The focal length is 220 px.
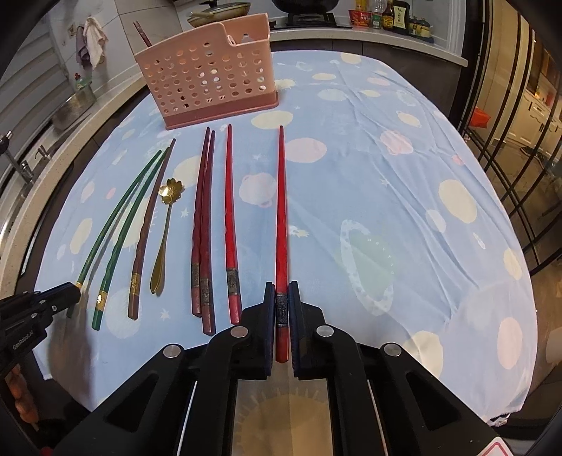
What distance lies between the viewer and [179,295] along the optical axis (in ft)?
0.482

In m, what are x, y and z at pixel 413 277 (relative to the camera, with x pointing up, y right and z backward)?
(-0.030, 0.093, -0.133)

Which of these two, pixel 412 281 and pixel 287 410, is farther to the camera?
pixel 412 281

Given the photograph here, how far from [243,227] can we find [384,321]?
12.4 centimetres

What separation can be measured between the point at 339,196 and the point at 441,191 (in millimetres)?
110

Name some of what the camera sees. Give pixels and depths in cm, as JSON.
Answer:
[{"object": "pink basket", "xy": [207, 77], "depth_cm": 21.8}]

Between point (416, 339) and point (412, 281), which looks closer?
point (416, 339)

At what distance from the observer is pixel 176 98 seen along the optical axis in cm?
23.9

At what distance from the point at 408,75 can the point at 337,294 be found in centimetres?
100.9

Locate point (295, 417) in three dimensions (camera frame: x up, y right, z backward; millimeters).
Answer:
(-108, 8, -96)

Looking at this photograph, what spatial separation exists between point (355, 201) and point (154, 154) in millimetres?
264

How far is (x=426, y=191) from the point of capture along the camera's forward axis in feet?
0.559

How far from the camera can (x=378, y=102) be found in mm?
260

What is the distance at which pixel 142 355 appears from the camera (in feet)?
0.403

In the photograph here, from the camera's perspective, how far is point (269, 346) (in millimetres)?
68

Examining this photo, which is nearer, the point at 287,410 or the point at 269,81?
the point at 287,410

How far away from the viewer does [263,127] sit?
0.793ft

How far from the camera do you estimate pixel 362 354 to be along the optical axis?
64mm
